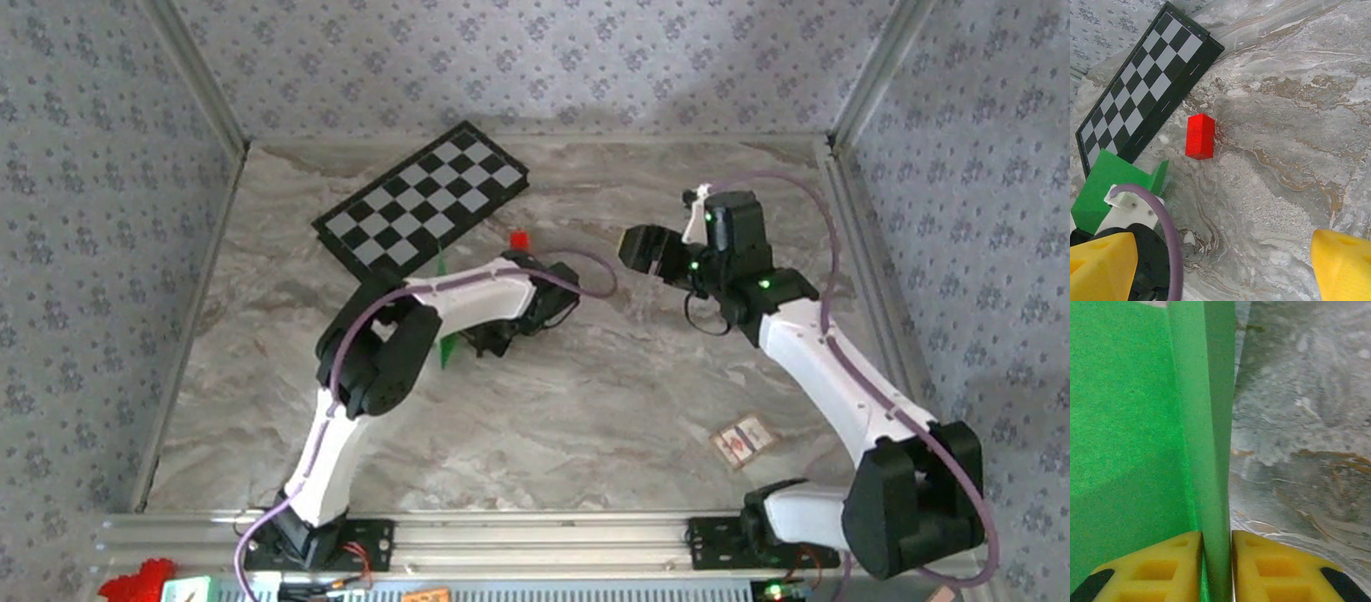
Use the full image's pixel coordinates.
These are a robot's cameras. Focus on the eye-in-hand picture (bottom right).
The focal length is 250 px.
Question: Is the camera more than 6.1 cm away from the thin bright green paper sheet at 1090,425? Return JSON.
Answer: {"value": true}

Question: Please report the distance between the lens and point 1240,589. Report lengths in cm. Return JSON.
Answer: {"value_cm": 6.1}

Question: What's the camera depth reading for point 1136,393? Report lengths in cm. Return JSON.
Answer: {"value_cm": 10.2}

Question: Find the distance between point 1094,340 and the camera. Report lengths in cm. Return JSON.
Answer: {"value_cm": 9.6}

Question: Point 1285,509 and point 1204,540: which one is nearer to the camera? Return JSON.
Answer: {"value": "point 1204,540"}

